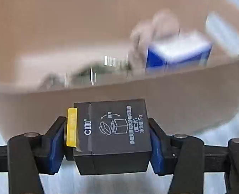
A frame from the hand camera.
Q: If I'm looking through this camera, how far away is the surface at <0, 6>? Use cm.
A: 27.8 cm
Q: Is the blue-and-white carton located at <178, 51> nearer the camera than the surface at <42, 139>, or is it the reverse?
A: the surface at <42, 139>
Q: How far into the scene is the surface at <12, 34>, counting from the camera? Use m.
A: 0.321 m
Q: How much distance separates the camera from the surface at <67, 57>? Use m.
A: 0.365 m
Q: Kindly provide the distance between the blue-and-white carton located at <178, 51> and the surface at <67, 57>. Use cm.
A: 17.4 cm
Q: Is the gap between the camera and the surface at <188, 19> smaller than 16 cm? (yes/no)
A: no
